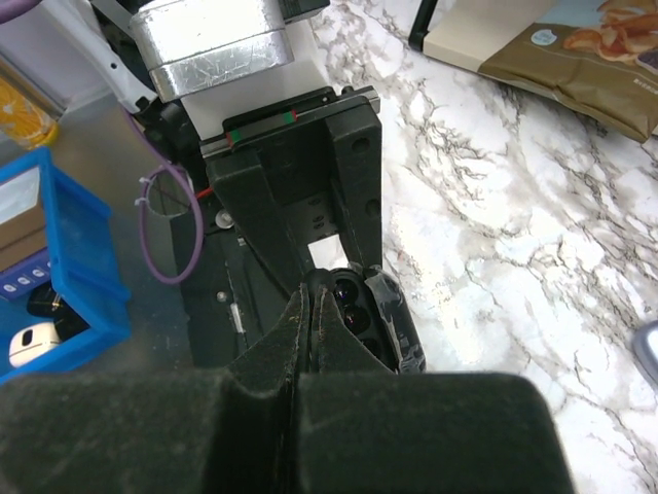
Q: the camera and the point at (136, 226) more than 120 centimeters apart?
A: no
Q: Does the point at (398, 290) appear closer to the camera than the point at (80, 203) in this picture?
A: yes
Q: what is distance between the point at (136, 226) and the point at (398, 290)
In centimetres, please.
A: approximately 46.1 centimeters
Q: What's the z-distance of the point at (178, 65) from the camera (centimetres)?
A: approximately 11.1 centimeters
